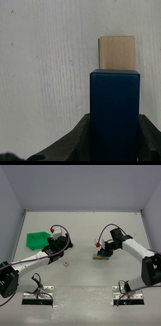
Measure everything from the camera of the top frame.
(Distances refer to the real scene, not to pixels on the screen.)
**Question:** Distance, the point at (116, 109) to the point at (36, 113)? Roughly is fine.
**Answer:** 13 cm

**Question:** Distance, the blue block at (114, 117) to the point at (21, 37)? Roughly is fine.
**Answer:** 14 cm

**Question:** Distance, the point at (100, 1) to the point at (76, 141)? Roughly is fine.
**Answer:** 16 cm

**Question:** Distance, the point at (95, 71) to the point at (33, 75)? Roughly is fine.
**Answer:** 11 cm

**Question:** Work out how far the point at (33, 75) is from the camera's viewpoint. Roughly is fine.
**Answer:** 23 cm

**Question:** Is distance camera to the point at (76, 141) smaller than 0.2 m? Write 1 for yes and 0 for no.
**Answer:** 1

